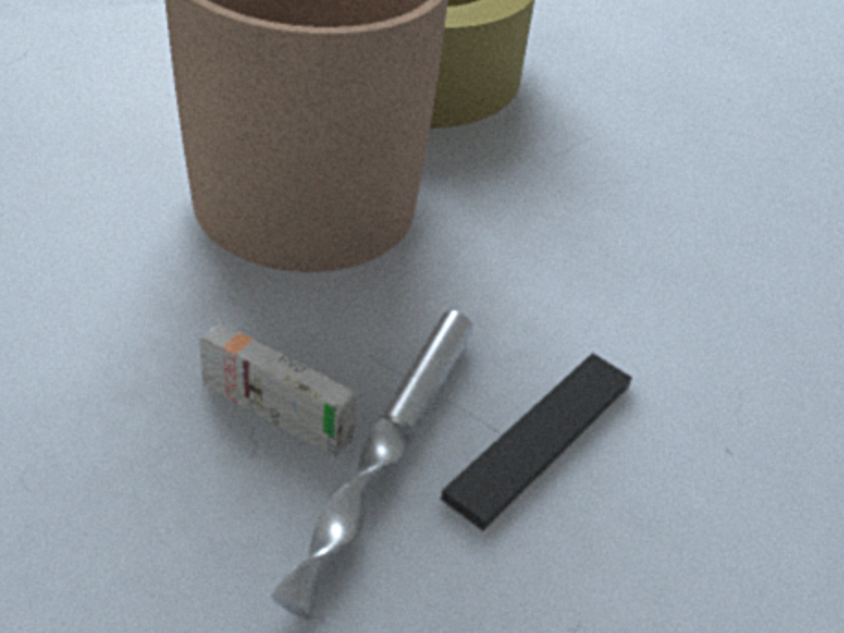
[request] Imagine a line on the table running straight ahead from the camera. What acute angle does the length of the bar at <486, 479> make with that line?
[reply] 36°.
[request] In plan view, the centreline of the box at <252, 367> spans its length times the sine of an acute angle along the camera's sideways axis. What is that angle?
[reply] 64°.
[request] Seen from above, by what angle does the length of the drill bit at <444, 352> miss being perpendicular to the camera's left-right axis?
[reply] 18°.
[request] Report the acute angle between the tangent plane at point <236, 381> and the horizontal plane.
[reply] 90°.
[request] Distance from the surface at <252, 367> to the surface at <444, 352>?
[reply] 6.3 cm.
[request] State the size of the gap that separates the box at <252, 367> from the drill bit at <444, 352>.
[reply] 0.6 cm.
